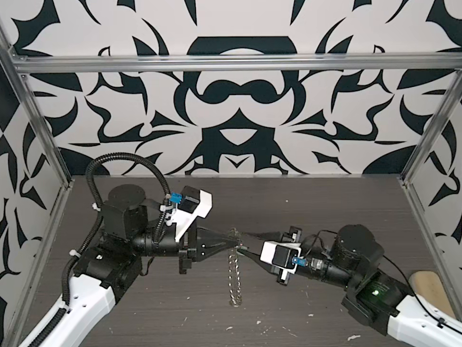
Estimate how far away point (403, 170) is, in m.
1.26
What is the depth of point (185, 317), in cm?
92.1
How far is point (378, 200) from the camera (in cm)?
120.1
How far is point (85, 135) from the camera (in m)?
1.14
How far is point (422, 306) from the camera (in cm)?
52.8
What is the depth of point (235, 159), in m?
1.22
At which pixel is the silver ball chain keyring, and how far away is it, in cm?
(235, 290), 65.5 cm
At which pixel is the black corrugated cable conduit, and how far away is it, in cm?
(54, 320), 46.3 cm
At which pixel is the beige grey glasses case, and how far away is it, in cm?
(426, 284), 93.5 cm
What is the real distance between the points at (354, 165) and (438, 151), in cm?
25.2
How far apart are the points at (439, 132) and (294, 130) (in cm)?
43.6
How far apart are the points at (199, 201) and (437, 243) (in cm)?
91.8
